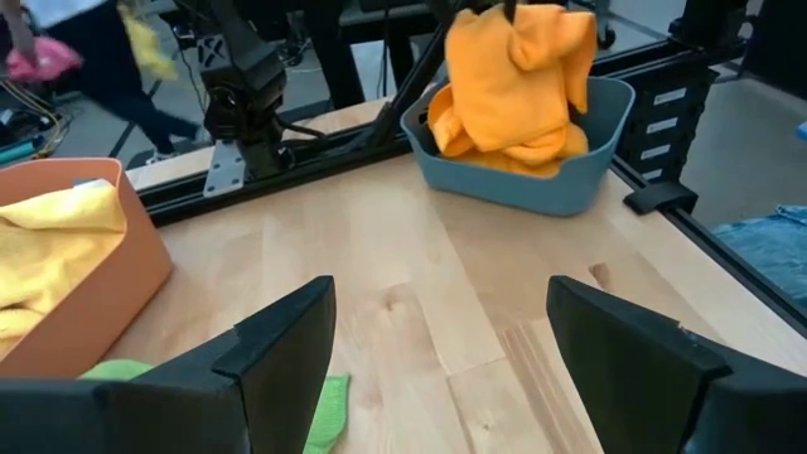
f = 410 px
The sideways direction that takes the gripper toward the dark teal basket near (556, 182) is right.
The orange towel near (512, 69) is out of line with the gripper, and to fix that it must be moved in the image to the left.
In image terms, the vertical direction the orange towel near (512, 69) must move to reach the dark teal basket near (556, 182) is down.
